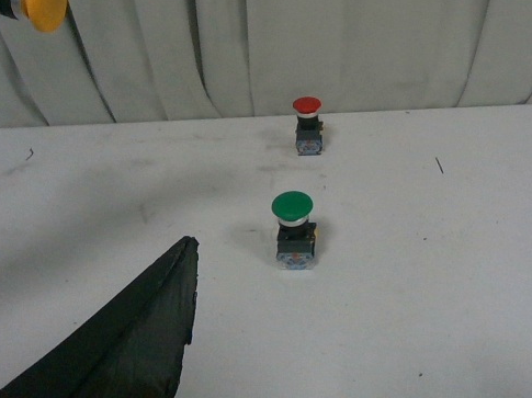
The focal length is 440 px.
### Straight-line distance, gripper fingertips to the green-capped button located at (293, 206) in cm? Digits only.
30.4

